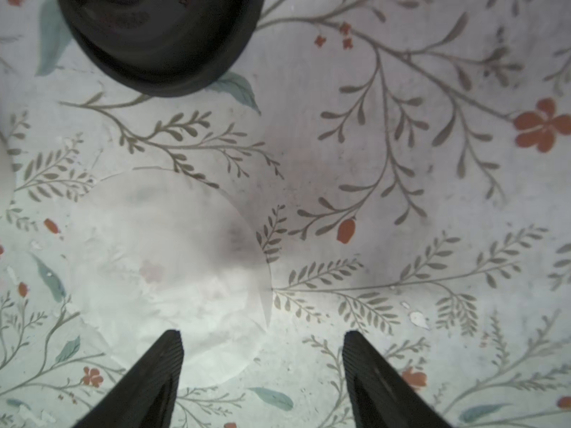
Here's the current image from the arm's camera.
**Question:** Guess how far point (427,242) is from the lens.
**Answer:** Its depth is about 11.4 centimeters.

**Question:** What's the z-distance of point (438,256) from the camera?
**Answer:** Approximately 11.5 centimeters.

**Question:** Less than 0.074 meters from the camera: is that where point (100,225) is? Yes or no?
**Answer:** No

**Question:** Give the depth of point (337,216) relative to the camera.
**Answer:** The depth is 11.3 centimeters.

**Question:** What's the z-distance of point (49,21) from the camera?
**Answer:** 9.9 centimeters.

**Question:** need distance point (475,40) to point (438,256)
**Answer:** 8.1 centimeters or so.

